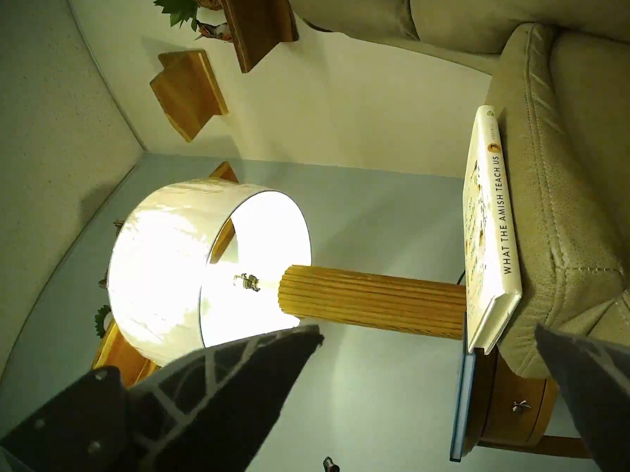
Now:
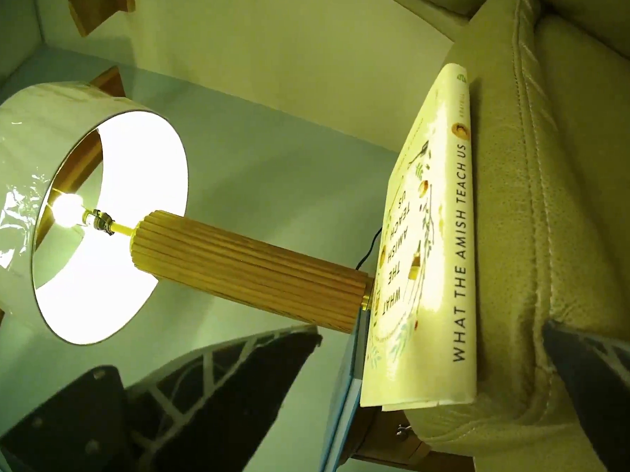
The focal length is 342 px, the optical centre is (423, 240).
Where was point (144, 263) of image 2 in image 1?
[289, 307]
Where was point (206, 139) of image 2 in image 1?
[314, 206]
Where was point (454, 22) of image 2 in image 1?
[490, 60]
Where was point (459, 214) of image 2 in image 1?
[499, 197]
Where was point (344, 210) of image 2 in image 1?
[439, 241]
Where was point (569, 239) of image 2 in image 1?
[563, 194]
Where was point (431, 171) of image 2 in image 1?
[480, 178]
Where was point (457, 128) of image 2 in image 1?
[491, 147]
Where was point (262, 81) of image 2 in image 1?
[349, 148]
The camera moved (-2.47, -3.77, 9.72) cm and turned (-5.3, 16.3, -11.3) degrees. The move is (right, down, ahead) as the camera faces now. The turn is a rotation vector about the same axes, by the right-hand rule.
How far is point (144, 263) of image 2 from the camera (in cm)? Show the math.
Match in image 1: (289, 307)
Lens distortion: too large to triangulate
Depth by eye ≈ 54.0 cm
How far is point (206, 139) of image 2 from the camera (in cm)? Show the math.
Match in image 1: (314, 206)
Lens distortion: too large to triangulate
Depth by eye ≈ 116.0 cm
